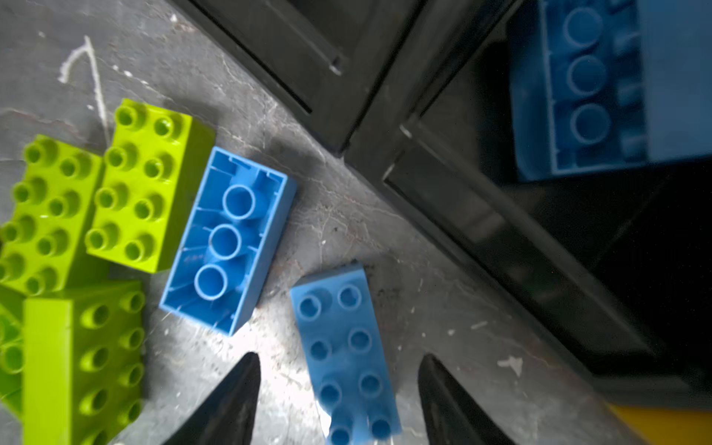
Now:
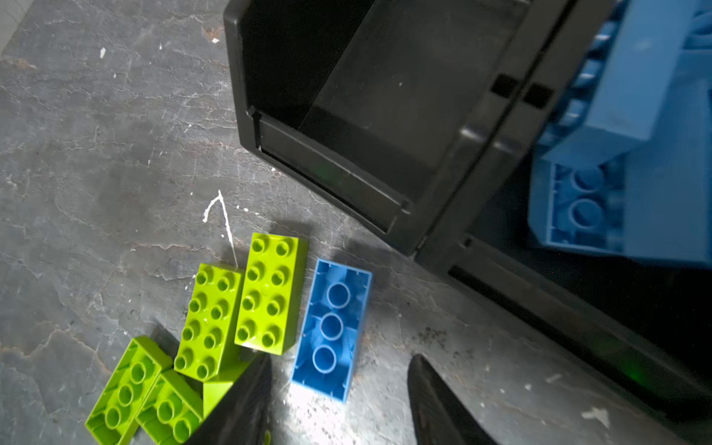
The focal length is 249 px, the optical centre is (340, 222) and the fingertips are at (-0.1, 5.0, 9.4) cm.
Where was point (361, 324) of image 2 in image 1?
[265, 243]
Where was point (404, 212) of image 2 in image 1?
[334, 71]
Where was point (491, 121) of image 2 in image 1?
out of view
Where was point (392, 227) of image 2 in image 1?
[319, 103]
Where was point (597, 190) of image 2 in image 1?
[600, 89]
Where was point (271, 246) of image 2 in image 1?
[149, 122]
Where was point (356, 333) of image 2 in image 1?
[257, 253]
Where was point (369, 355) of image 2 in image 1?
[280, 286]
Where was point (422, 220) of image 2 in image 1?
[357, 85]
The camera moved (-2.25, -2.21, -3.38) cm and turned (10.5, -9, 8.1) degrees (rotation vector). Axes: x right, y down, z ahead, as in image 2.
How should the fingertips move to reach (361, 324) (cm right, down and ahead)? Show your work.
Match in image 1: (265, 243)
Lens distortion: small
With the camera's turn undone = (265, 243) rotated by (-10.5, 9, -8.1) degrees = (311, 296)
Disparity in x = 311 - 361 = -50 px
Pixels from centre = 311 - 340 = -29 px
Depth = (focal length * move right - pixels from centre * move ahead) / disparity = (249 * (-2.25) - (-29) * (-3.38)) / (-50) = (-560.25 - 98.02) / (-50) = -658.27 / (-50) = 13.2 cm
Right of the camera ≈ 1.1 cm
Down from the camera ≈ 5.1 cm
Offset = (right, down, depth) - fingertips = (1.1, 5.1, 13.2) - (-0.1, 5.0, 9.4) = (1.2, 0.1, 3.8) cm
Between the fingers? no
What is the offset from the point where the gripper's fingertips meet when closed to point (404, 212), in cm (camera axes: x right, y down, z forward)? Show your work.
Match in image 1: (334, 71)
Lens distortion: small
With the camera's turn undone = (334, 71) rotated by (-10.5, 9, -8.1) degrees = (356, 127)
Disparity in y = 127 - 212 = -85 px
Pixels from centre = 127 - 222 = -95 px
Depth = (focal length * move down - pixels from centre * move ahead) / disparity = (249 * (-2.21) - (-95) * (-3.38)) / (-85) = (-550.29 - 321.1) / (-85) = -871.39 / (-85) = 10.3 cm
Right of the camera = (x - centre x) * depth / focal length = (404 - 340) * 10.3 / 249 = 2.6 cm
Down from the camera = (y - centre y) * depth / focal length = (212 - 222) * 10.3 / 249 = -0.4 cm
Offset = (right, down, depth) - fingertips = (2.6, -0.4, 10.3) - (-0.1, 5.0, 9.4) = (2.7, -5.4, 0.9) cm
Between the fingers? no
